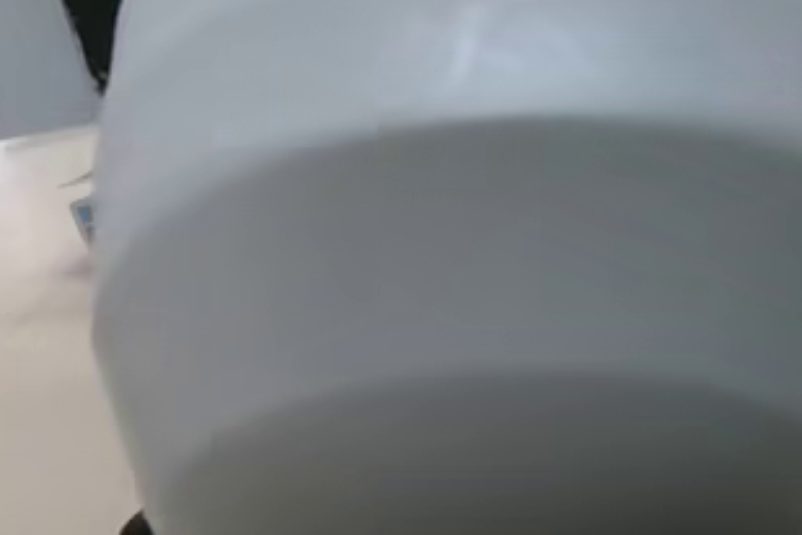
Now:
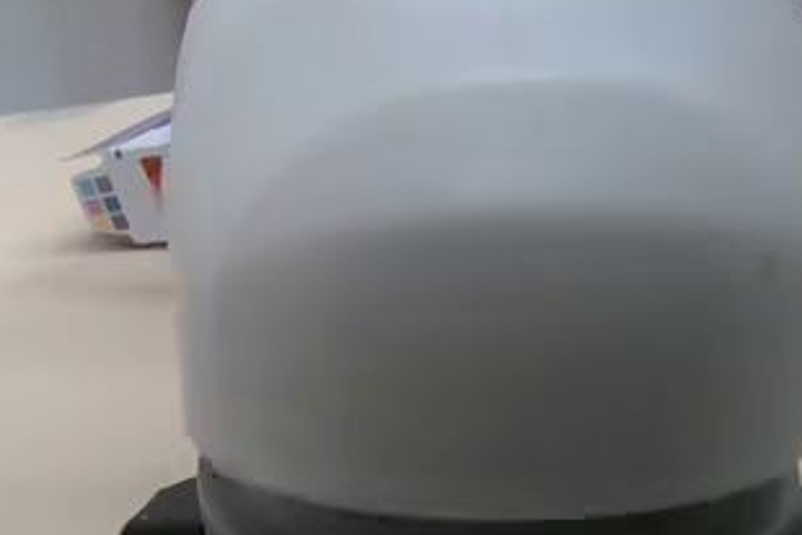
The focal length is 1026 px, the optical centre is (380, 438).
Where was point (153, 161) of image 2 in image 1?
hidden
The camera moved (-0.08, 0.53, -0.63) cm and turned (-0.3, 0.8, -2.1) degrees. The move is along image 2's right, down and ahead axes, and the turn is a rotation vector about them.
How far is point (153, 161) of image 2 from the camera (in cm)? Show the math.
Match in image 1: hidden, so can't triangulate
Depth ≈ 34.3 cm
